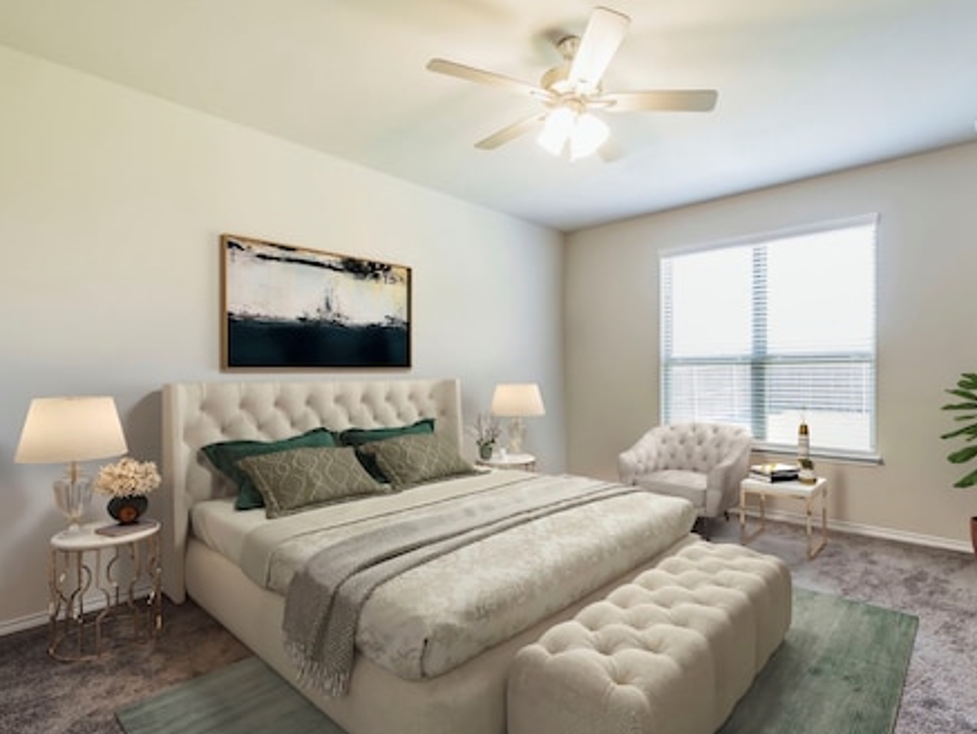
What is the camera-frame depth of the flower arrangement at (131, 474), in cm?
256.5
